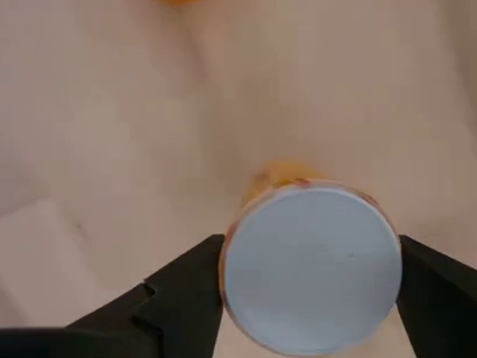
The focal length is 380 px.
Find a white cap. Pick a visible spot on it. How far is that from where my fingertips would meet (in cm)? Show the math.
Where the fingertips would meet: at (314, 248), depth ≈ 10.9 cm
White cap: at (307, 281), depth ≈ 8.9 cm
Ahead = object depth - fingertip depth = 8.9 - 10.9 = -2.0 cm
Right of the fingertips ≈ -0.4 cm
Down from the fingertips ≈ 0.5 cm
Straight-line distance = √(ahead² + right² + down²) = √((-2.0)² + (-0.4)² + 0.5²) = 2.1 cm
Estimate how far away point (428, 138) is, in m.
0.19
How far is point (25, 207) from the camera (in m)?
0.18
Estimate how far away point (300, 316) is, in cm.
9.1
